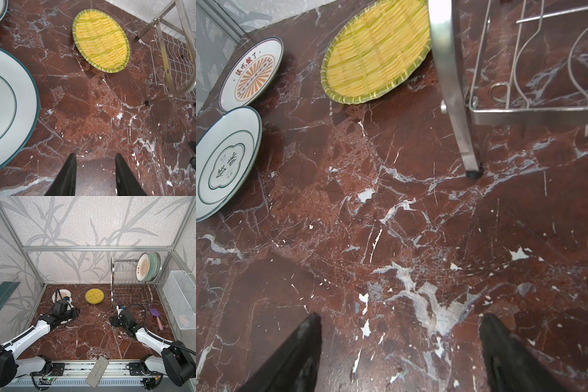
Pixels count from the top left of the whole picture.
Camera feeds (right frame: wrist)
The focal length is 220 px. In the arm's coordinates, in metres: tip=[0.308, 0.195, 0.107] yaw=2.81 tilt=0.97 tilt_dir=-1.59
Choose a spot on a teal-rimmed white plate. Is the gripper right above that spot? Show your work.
Teal-rimmed white plate: at (220, 162)
Going straight down, the gripper lands at: (446, 315)
Offset right in the picture ≈ -0.376 m
Offset up in the picture ≈ 0.225 m
Picture right, in the arm's axes = (cos(yaw), sin(yaw)) = (cos(2.81), sin(2.81)) = (-0.946, 0.326)
Picture up, in the arm's axes = (-sin(yaw), cos(yaw)) = (-0.326, -0.946)
Move = offset right × picture right + offset up × picture up = -0.376 × (-0.946, 0.326) + 0.225 × (-0.326, -0.946) = (0.282, -0.335) m
Target = tip + move = (0.308, 0.195) + (0.282, -0.335) = (0.590, -0.140) m
Length of the move = √(0.282² + (-0.335)²) = 0.438 m
Lined up (within 0.02 m)? 0.438 ≥ 0.02, so no
